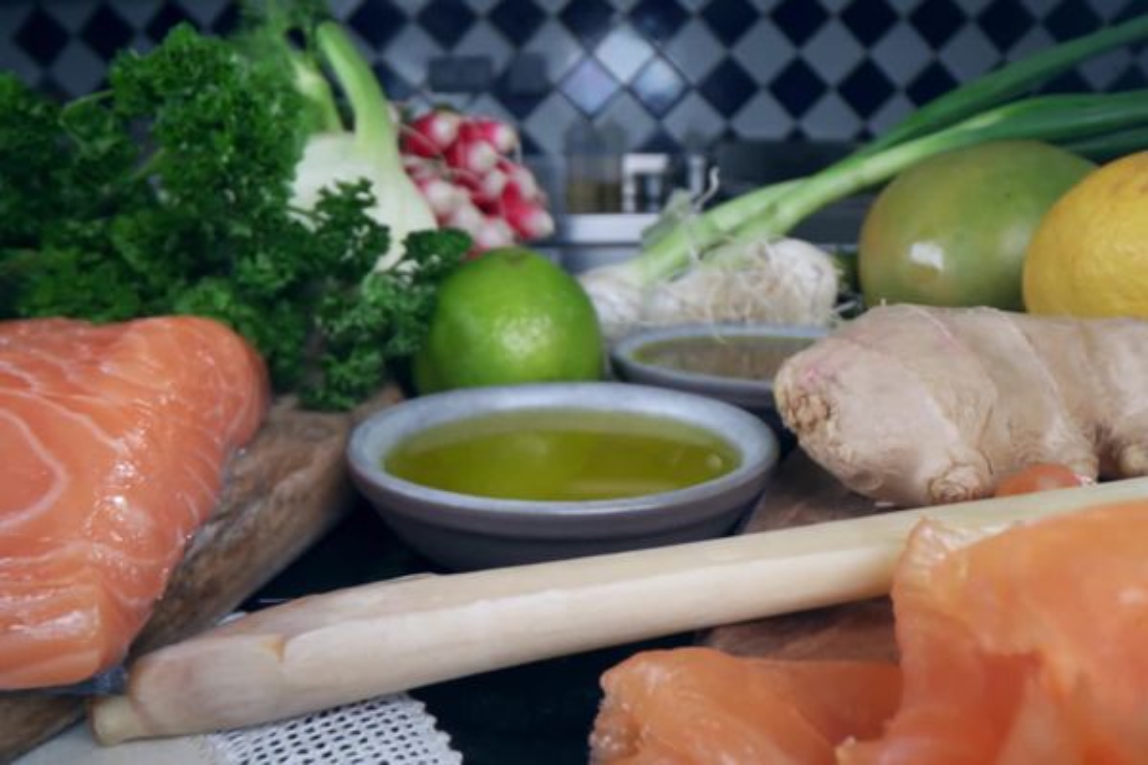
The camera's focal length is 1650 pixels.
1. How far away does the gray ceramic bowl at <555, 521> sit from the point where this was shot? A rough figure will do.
It's 42cm away.
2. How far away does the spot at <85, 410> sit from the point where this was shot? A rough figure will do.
It's 43cm away.
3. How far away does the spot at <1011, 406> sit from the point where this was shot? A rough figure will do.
It's 46cm away.
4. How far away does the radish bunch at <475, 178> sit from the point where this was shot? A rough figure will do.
It's 81cm away.
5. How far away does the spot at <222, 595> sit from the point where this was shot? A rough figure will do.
It's 45cm away.
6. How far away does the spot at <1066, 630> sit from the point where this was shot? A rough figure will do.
It's 35cm away.
